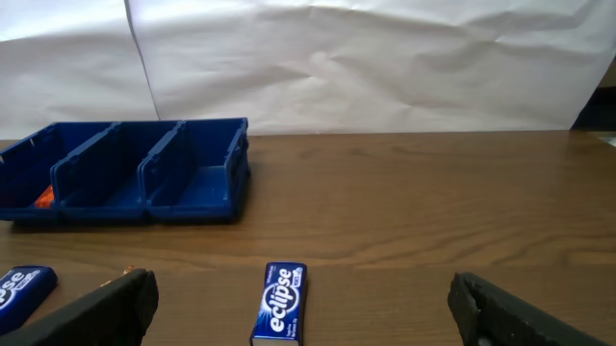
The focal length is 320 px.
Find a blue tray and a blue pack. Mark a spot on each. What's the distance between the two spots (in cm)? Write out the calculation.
Blue tray: pixel (127, 169), depth ≈ 48.3 cm
Blue pack: pixel (279, 325), depth ≈ 24.7 cm
Gap in the image plane ≈ 28.4 cm
Depth gap = 48.3 − 24.7 = 23.6 cm
Straight-line distance = √(gap in the image plane² + depth gap²) = √(28.4² + 23.6²) = 36.9 cm
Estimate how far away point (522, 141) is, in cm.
57.3
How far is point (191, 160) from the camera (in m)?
0.479
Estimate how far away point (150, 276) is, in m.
0.095
